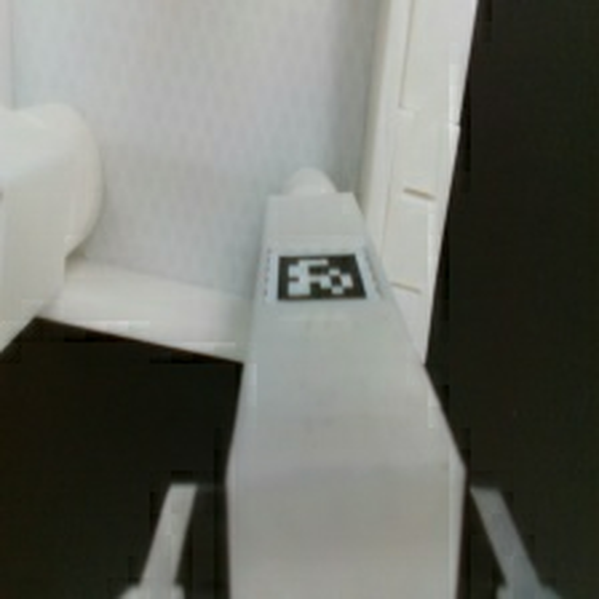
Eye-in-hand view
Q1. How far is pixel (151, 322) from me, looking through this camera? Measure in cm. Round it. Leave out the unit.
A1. 16

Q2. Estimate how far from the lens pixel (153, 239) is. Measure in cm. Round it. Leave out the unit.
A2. 18

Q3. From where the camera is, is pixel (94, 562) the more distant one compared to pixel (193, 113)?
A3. yes

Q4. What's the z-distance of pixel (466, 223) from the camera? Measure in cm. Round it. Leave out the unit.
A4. 18

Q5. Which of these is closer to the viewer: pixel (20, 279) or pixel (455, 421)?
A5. pixel (20, 279)

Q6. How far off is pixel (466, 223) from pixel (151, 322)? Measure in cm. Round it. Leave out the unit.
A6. 13

